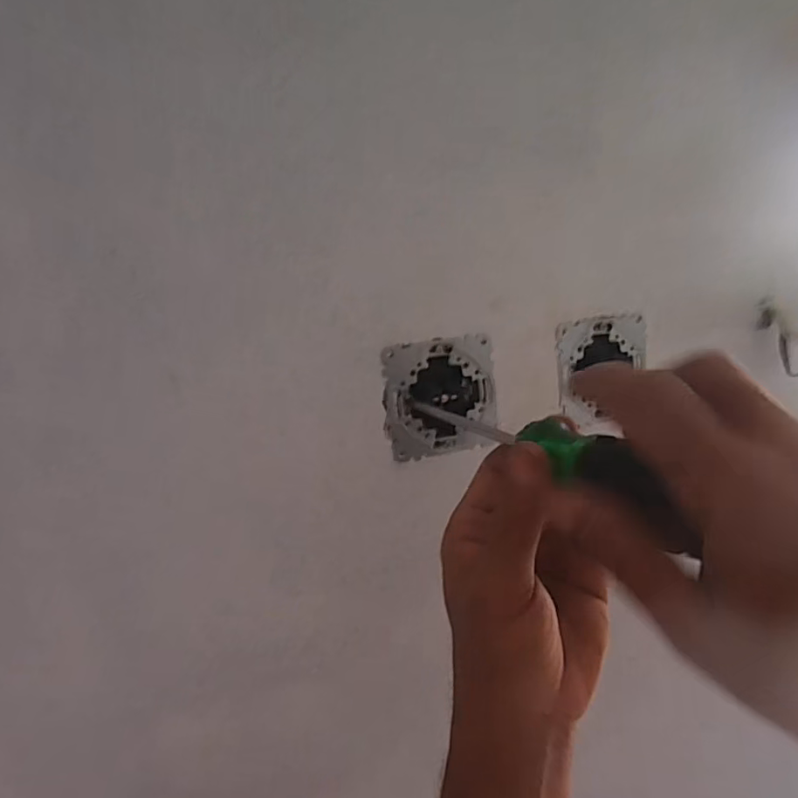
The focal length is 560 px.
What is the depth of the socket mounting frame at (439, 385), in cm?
34.6
